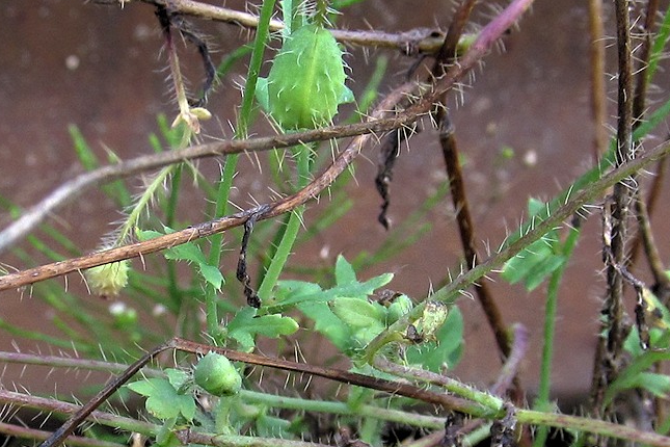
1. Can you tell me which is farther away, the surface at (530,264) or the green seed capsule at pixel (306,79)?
surface at (530,264)
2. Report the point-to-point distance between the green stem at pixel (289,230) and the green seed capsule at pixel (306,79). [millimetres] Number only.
25
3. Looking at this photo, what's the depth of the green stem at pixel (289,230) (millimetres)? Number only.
196
